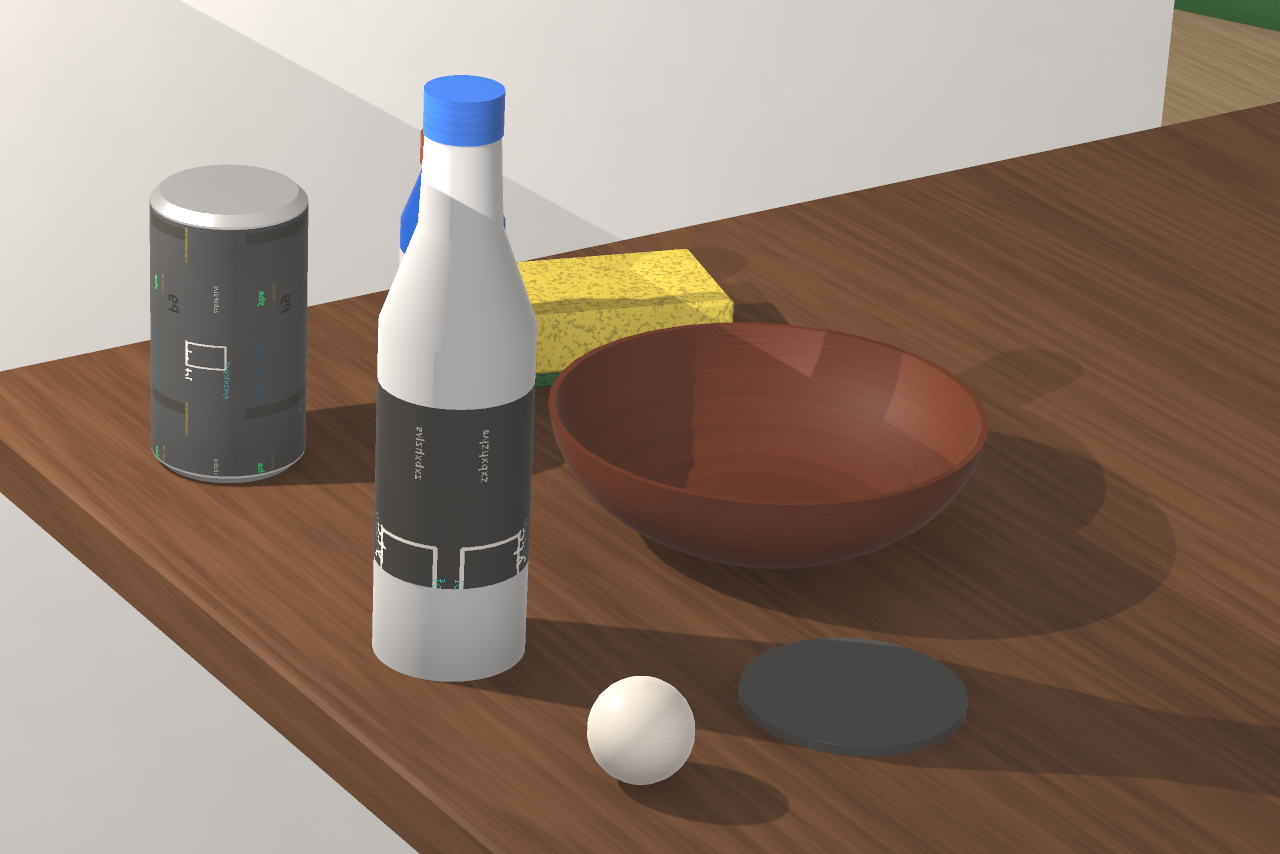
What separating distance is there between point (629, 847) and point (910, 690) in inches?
6.33

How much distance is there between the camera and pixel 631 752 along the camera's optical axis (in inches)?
55.86

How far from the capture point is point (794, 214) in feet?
6.466

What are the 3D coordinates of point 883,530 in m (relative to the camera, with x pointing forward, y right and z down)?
(1.566, 0.097, 0.041)

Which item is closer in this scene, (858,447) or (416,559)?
(416,559)

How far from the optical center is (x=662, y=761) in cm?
142.2

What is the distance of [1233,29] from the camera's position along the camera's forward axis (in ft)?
16.163

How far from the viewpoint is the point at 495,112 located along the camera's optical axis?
1.432 meters

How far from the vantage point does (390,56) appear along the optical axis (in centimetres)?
216.3

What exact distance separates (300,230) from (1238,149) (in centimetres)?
65.3

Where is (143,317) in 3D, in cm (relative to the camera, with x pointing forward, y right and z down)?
(213.4, -27.1, -6.0)

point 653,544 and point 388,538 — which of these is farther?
point 653,544

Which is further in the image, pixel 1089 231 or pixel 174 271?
pixel 1089 231

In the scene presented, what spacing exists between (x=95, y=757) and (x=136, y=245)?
0.310 m

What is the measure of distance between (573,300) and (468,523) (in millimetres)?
304

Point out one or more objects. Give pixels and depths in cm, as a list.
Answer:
- bowl (766,440): 169.5 cm
- ball (641,730): 141.8 cm

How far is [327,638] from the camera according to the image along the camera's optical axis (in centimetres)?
153.4

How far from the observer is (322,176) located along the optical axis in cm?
216.7
